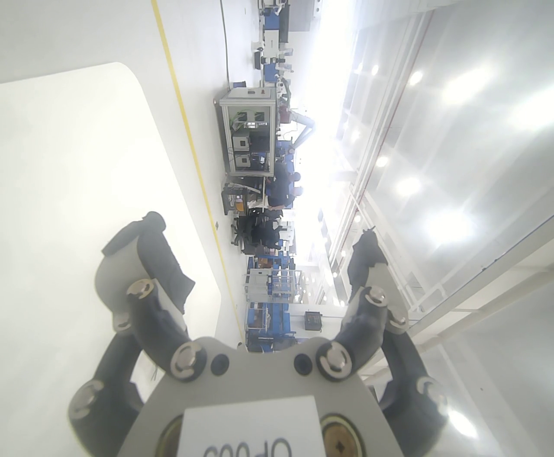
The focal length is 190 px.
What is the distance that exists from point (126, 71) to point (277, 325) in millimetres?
6369

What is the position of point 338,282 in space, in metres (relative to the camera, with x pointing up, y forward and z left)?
(-2.116, 7.332, -2.729)

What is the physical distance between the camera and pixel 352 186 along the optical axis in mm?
6968

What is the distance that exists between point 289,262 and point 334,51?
704.6cm

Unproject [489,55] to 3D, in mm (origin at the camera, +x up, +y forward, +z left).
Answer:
(3002, 3381, -3911)

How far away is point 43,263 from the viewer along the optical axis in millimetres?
228

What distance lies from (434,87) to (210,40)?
4900 mm

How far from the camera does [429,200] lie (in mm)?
4402

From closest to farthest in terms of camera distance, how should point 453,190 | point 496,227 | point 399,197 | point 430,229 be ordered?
point 496,227
point 453,190
point 430,229
point 399,197

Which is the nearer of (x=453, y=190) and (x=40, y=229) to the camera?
(x=40, y=229)

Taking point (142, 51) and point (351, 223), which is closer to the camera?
point (142, 51)

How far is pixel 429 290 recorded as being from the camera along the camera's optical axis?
4.373 m

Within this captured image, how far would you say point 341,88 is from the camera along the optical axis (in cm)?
672.5

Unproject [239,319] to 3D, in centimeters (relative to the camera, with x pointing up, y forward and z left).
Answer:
(-242.3, 508.1, 71.9)

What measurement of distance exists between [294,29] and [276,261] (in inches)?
290.26

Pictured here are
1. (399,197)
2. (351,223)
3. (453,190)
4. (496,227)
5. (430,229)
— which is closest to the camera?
(496,227)

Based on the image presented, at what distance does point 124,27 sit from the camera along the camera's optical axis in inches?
46.34

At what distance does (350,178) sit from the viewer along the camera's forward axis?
6.963 m

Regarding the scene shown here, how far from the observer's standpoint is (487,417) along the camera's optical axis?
10.917 feet

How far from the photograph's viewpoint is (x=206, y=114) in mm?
2508

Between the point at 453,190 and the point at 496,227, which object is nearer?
the point at 496,227

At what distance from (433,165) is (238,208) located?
4430 mm

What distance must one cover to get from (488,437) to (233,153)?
6.375 metres
